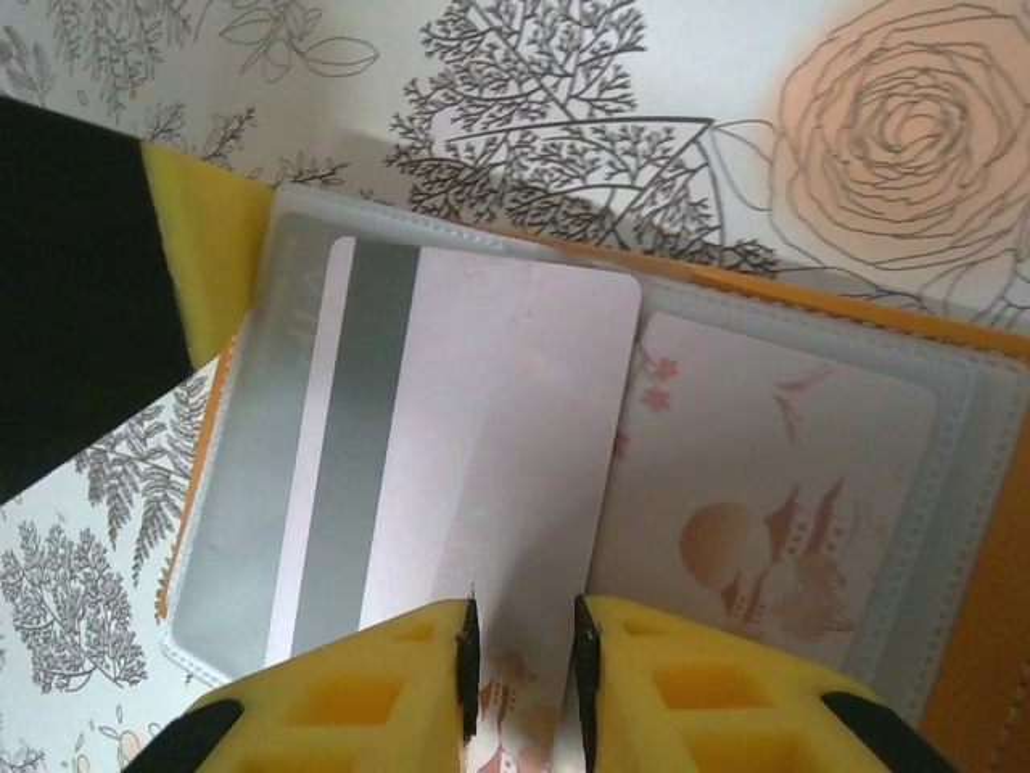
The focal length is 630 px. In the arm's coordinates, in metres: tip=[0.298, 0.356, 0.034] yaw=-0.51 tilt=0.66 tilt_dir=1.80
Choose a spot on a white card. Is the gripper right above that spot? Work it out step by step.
White card: pixel (467, 435)
Where the gripper would land: (537, 618)
Error right in the image ≈ -0.010 m
Error up in the image ≈ 0.028 m
Image right, in the arm's axes = (cos(yaw), sin(yaw)) = (cos(-0.51), sin(-0.51)) = (0.873, -0.488)
Image up, in the arm's axes = (-sin(yaw), cos(yaw)) = (0.488, 0.873)
Move = error right * image right + error up * image up = -0.010 * (0.873, -0.488) + 0.028 * (0.488, 0.873) = (0.005, 0.029) m
Goal = tip + move = (0.298, 0.356) + (0.005, 0.029) = (0.303, 0.385) m
Length of the move = sqrt(0.005^2 + 0.029^2) = 0.029 m
Lined up (within 0.02 m)? 0.029 >= 0.02, so no
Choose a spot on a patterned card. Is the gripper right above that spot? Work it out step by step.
Patterned card: pixel (773, 483)
Where the gripper would land: (537, 618)
Error right in the image ≈ 0.034 m
Error up in the image ≈ 0.021 m
Image right, in the arm's axes = (cos(yaw), sin(yaw)) = (cos(-0.51), sin(-0.51)) = (0.873, -0.488)
Image up, in the arm's axes = (-sin(yaw), cos(yaw)) = (0.488, 0.873)
Move = error right * image right + error up * image up = 0.034 * (0.873, -0.488) + 0.021 * (0.488, 0.873) = (0.040, 0.002) m
Goal = tip + move = (0.298, 0.356) + (0.040, 0.002) = (0.338, 0.358) m
Length of the move = sqrt(0.040^2 + 0.002^2) = 0.040 m
Lined up (within 0.02 m)? 0.040 >= 0.02, so no
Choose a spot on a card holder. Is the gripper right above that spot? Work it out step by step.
Card holder: pixel (990, 644)
Where the gripper would land: (537, 618)
Error right in the image ≈ 0.060 m
Error up in the image ≈ 0.000 m
Image right, in the arm's axes = (cos(yaw), sin(yaw)) = (cos(-0.51), sin(-0.51)) = (0.873, -0.488)
Image up, in the arm's axes = (-sin(yaw), cos(yaw)) = (0.488, 0.873)
Move = error right * image right + error up * image up = 0.060 * (0.873, -0.488) + 0.000 * (0.488, 0.873) = (0.052, -0.029) m
Goal = tip + move = (0.298, 0.356) + (0.052, -0.029) = (0.350, 0.327) m
Length of the move = sqrt(0.052^2 + (-0.029)^2) = 0.060 m
Lined up (within 0.02 m)? 0.060 >= 0.02, so no
